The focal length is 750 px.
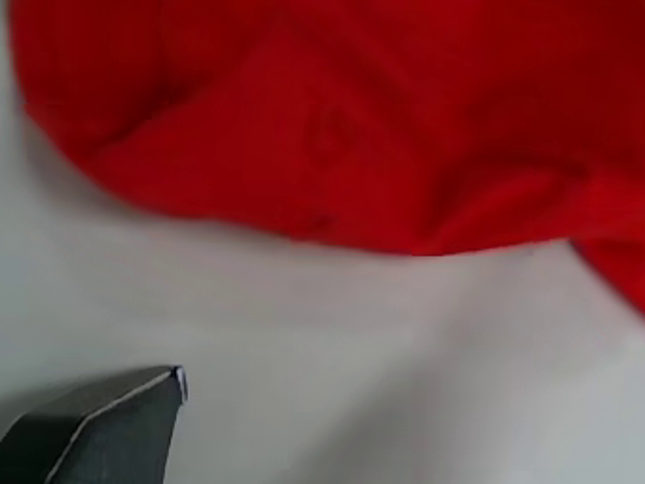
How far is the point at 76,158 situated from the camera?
0.336 feet

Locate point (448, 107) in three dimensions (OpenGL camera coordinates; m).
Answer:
(0.024, 0.025, -0.142)

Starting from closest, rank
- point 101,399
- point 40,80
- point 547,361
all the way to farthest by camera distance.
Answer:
point 101,399
point 40,80
point 547,361

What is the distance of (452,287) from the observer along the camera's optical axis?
5.26 inches

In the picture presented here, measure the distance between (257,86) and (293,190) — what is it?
0.02 metres

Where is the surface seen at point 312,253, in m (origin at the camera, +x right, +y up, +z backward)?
(-0.001, -0.002, -0.117)

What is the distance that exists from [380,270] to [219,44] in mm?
43

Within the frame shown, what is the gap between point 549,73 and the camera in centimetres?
14.9

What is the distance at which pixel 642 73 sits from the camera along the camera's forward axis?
143 millimetres

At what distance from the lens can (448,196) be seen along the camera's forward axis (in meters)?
0.13

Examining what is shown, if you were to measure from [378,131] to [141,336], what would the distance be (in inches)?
2.11

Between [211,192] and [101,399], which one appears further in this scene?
[211,192]

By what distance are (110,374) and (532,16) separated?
11.4 cm

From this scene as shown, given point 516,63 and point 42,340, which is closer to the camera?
point 42,340

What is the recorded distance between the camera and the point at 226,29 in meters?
0.12

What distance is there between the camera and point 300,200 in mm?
114

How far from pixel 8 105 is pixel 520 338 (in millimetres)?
94

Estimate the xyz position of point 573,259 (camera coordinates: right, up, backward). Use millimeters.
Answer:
(57, -4, -163)

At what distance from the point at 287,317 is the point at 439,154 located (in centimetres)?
4.6

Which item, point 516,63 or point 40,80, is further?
point 516,63

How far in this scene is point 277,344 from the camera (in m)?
0.11

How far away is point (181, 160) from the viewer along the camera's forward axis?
0.338 ft

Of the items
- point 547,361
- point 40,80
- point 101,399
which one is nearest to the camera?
point 101,399
